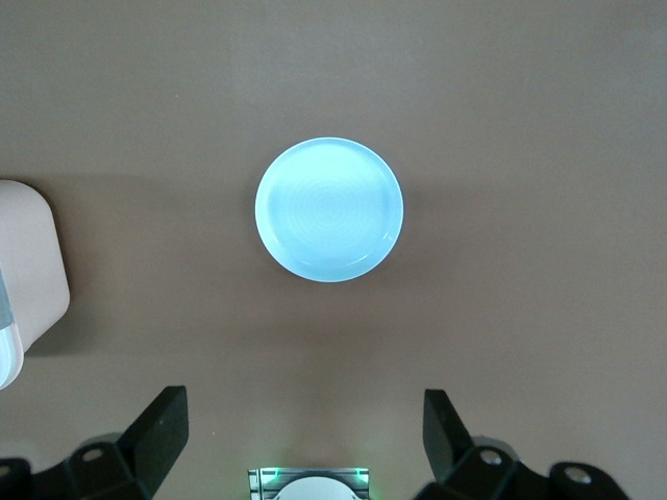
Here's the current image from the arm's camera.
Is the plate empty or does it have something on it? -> The plate is empty.
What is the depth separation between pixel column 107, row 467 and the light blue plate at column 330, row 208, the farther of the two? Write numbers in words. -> Sixteen inches
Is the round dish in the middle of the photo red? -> No, it is light blue.
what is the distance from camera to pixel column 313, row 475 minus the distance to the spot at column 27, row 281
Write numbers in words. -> Eight inches
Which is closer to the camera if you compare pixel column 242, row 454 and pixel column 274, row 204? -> Pixel column 274, row 204
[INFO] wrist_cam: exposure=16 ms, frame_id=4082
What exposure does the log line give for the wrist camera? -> The log gives an exposure of 16 ms.
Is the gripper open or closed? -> The gripper is open, with its two black fingers well apart.
